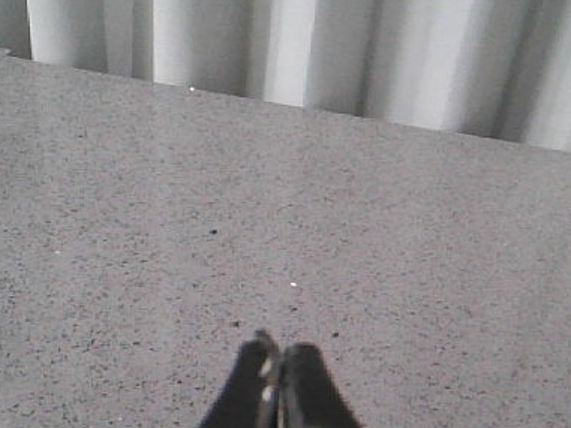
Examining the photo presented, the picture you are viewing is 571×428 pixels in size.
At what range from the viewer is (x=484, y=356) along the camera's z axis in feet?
1.445

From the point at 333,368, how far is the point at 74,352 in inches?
5.74

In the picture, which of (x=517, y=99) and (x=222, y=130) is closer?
(x=222, y=130)

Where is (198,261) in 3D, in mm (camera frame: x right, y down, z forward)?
(-58, 31, 487)

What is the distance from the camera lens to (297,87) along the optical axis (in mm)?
692

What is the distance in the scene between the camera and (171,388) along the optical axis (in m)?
0.398

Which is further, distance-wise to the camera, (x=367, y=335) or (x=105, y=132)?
(x=105, y=132)

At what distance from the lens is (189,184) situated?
0.561 meters

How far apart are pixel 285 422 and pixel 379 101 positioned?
0.647 metres

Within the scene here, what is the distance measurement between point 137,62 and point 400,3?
264mm

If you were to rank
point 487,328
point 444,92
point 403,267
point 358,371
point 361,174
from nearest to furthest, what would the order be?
point 358,371 < point 487,328 < point 403,267 < point 361,174 < point 444,92

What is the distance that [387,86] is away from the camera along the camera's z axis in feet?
2.309

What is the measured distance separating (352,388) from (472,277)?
5.44 inches

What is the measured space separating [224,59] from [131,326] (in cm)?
35.4

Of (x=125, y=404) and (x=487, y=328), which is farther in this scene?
(x=487, y=328)

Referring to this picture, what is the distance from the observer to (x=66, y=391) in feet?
1.281

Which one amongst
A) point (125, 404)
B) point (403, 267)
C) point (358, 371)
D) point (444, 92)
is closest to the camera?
point (125, 404)

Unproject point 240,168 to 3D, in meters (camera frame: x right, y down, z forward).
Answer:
(-0.036, -0.037, 0.586)

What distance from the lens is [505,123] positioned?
27.60 inches

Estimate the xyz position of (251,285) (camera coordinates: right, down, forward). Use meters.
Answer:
(-0.022, 0.046, 0.473)

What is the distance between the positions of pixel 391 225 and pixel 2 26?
1.502ft

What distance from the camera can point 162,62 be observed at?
0.705m

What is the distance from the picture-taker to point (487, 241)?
0.536 metres
